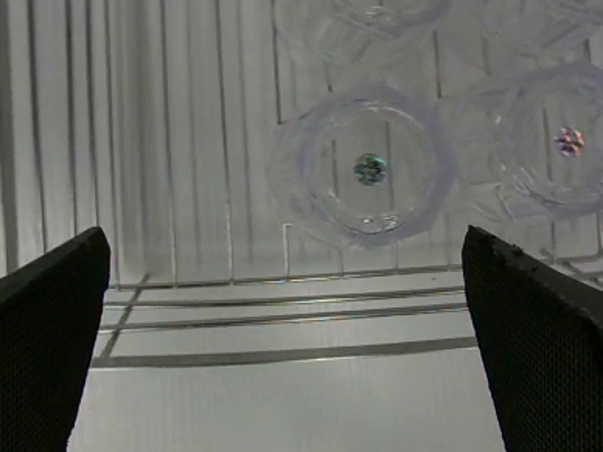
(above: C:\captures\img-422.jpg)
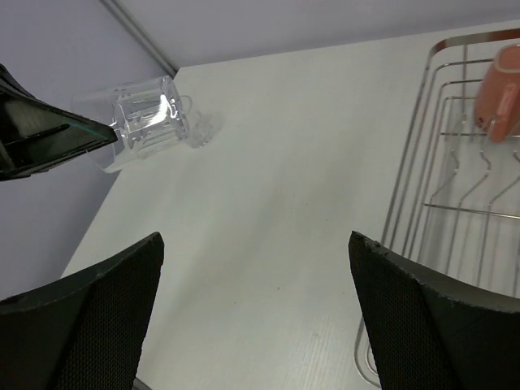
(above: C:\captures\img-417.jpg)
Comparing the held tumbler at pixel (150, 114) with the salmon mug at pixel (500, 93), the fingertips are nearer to the held tumbler.
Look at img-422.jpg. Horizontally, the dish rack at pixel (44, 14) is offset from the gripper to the left.
